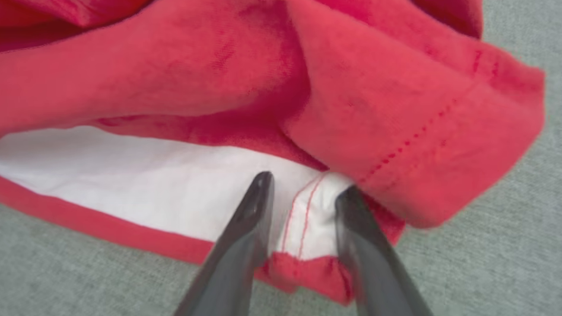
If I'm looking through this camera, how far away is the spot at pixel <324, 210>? 8.8 centimetres
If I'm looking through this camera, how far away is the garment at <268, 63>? 8.2 centimetres
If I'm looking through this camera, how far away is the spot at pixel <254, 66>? 8.3 centimetres
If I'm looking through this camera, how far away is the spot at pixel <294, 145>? 10.7 centimetres
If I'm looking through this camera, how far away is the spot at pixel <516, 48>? 14.0 centimetres
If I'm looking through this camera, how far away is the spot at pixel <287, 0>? 7.4 centimetres
